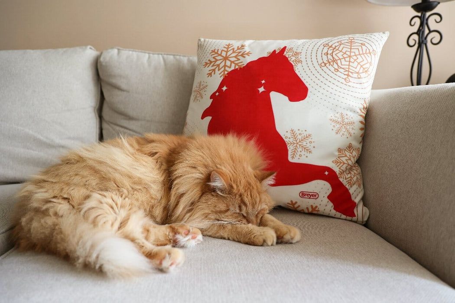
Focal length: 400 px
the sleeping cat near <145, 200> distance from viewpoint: 84.7 cm
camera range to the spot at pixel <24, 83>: 110.1 cm
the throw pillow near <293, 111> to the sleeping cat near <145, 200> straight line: 37.9 cm
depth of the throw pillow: 91.3 cm
